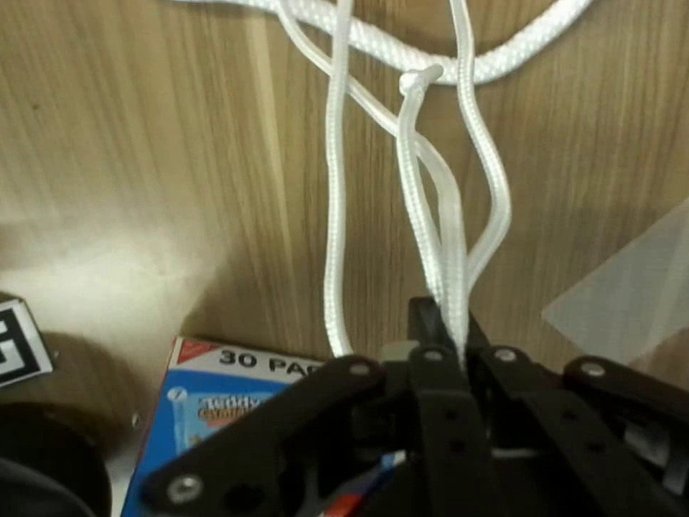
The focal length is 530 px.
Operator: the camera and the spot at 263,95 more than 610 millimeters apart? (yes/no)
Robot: no
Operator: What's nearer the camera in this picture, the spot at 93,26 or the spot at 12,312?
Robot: the spot at 93,26
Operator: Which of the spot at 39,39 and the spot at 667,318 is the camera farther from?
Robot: the spot at 667,318
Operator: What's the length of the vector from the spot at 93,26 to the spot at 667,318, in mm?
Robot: ~427 millimeters
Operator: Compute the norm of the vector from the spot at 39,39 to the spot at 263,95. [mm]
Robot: ~120 millimeters
